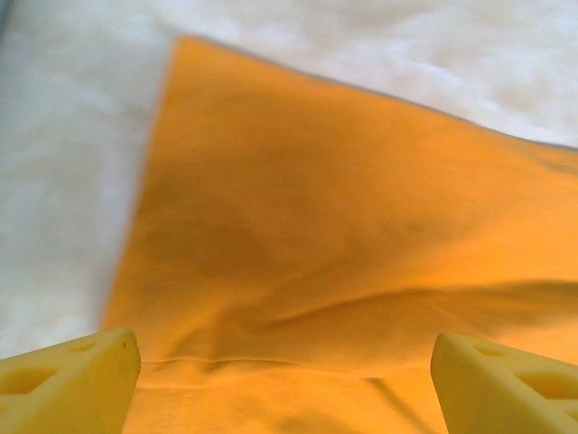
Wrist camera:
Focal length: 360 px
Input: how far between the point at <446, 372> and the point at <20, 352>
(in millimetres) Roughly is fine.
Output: 155 mm.
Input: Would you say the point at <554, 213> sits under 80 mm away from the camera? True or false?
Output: False.
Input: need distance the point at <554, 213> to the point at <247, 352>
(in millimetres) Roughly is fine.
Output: 161 mm.
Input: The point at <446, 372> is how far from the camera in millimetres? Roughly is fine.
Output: 88 mm.
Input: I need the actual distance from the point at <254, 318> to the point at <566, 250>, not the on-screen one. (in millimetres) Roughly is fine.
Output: 155 mm.
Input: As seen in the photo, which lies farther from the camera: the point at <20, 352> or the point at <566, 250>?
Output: The point at <566, 250>.
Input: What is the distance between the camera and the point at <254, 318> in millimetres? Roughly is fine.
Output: 151 mm.
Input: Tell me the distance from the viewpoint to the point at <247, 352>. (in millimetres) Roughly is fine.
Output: 147 mm.
